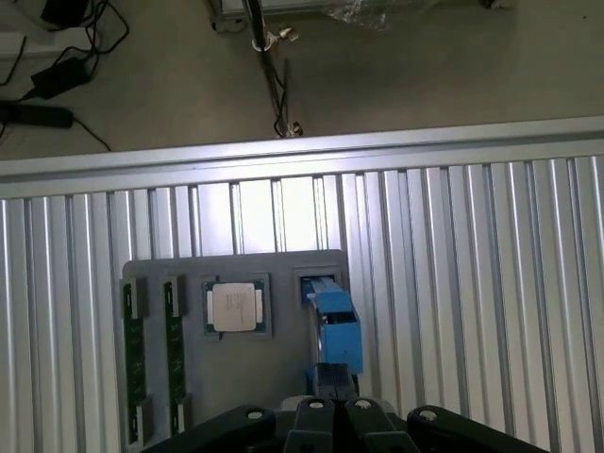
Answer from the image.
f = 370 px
Determine whether the fixture plate at (283, 378) is positioned at a distance of less than 100mm from the camera.
1: Yes 2: No
Answer: 2
How far back from the lens is the small silvery square chip at (235, 307)?
1: 321mm 2: 464mm
Answer: 1
I'd like the distance from the camera to point (448, 86).
1: 571mm 2: 1206mm
Answer: 2
Where along the depth axis is point (143, 58), counting from the camera?
1: 1229mm 2: 386mm 3: 688mm
Answer: 1
